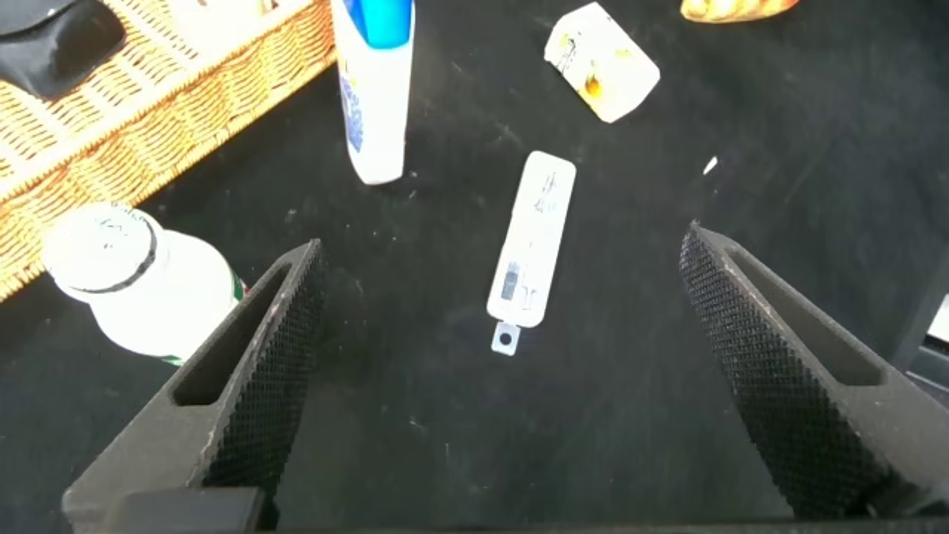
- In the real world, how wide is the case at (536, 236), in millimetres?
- About 38 mm.
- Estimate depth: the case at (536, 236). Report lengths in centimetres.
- About 32.8 cm.
